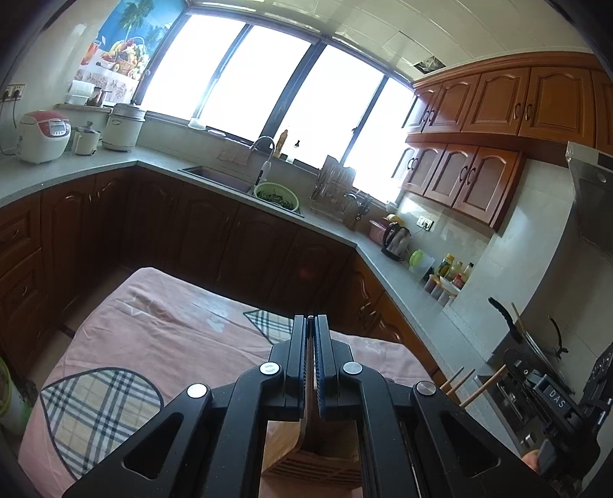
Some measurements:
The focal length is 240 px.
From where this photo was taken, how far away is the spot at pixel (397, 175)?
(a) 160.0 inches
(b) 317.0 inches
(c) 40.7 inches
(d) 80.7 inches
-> d
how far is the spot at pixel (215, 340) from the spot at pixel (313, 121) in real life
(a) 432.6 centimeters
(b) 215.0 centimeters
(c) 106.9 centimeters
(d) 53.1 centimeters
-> b
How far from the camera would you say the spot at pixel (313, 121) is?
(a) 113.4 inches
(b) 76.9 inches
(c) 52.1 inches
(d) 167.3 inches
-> b
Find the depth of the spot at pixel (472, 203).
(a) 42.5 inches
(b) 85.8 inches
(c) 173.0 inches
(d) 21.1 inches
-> a
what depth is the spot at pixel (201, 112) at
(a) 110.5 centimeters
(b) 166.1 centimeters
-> b
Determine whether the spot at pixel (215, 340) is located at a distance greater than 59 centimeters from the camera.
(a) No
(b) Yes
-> a
